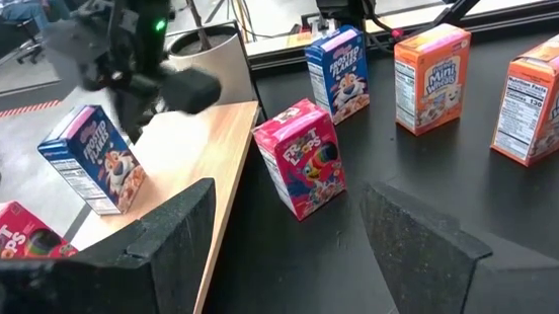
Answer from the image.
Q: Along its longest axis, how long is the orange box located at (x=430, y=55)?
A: 12.7cm
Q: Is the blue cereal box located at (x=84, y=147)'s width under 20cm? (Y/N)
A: Y
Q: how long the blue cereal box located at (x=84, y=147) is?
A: 12.9cm
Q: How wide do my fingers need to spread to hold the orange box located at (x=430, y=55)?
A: 8.4cm
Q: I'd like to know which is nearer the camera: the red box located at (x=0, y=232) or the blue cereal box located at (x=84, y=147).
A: the red box
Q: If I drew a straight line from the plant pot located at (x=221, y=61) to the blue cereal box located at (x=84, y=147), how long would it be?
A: 23.8cm
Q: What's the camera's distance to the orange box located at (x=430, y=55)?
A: 36.8cm
